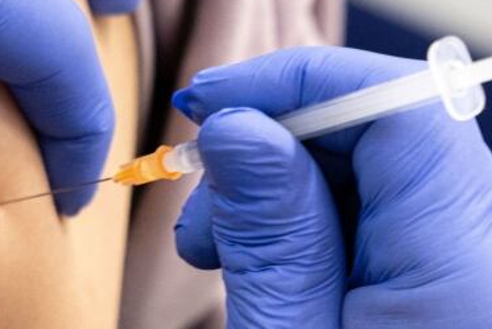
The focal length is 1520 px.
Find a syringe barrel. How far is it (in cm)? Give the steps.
Position in the image: (362, 106)
Edges: (285, 128), (434, 83)
Span in pixels = √((434 - 285)² + (128 - 83)²) = 156 px
Actual span ≈ 2.9 cm
Distance = focal length × actual span / span in pixels = 1520 × 2.9 / 156 = 28.3 cm
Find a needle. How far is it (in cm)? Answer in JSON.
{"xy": [56, 190], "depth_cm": 30.4}
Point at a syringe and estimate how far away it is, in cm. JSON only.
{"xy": [380, 102], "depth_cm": 28.3}
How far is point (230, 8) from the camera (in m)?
0.35
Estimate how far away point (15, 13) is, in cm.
28.6
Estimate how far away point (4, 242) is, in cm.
29.0
